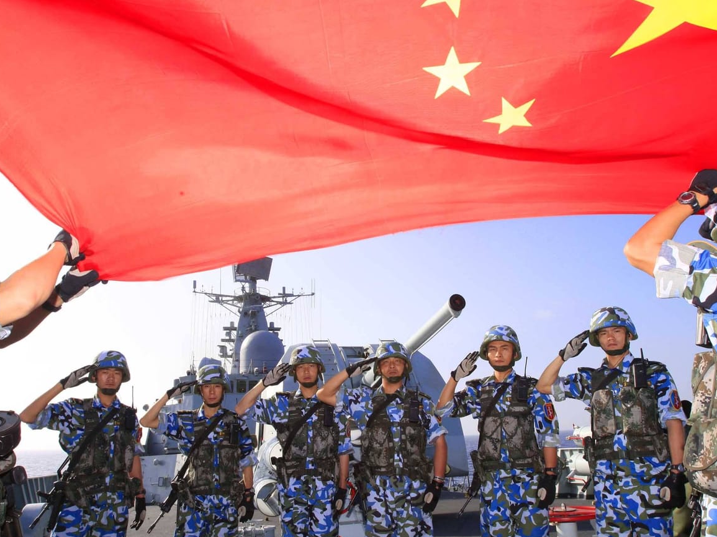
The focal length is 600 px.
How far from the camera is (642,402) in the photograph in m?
4.14

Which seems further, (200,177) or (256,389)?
(256,389)

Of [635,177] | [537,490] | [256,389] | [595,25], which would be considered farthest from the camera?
[256,389]

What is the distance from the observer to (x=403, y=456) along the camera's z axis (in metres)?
4.80

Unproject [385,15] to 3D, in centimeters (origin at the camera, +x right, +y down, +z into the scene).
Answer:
(12, -105, 256)

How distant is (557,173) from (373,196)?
0.98m

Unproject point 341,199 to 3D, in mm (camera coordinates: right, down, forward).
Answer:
(-92, -369, 3290)

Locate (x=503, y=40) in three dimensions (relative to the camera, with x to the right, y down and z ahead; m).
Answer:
(0.63, -0.98, 2.63)

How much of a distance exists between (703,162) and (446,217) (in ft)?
4.43

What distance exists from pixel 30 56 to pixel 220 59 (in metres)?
0.78

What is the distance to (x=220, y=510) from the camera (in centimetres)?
479

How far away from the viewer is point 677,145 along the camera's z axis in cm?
288

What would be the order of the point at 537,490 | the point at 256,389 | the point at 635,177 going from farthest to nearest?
the point at 256,389
the point at 537,490
the point at 635,177

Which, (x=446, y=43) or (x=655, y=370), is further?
(x=655, y=370)

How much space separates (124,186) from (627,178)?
8.30ft

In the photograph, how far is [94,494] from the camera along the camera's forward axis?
4.41 metres

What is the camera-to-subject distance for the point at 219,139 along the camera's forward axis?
3016 millimetres

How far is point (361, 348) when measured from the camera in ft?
45.3

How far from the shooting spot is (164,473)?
14.9 meters

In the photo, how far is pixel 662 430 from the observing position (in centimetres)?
410

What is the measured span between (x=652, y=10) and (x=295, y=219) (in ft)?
6.39

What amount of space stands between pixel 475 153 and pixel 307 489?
3.17m
